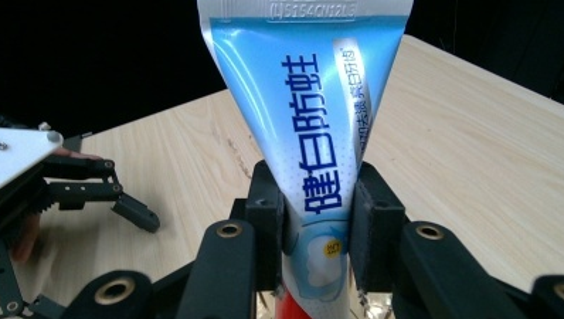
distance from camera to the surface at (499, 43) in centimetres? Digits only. 109.1
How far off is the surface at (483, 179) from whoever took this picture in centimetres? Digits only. 27.1
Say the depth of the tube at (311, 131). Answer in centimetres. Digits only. 8.5
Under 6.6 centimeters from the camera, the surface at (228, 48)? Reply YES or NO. NO
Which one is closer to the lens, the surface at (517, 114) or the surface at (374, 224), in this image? surface at (374, 224)
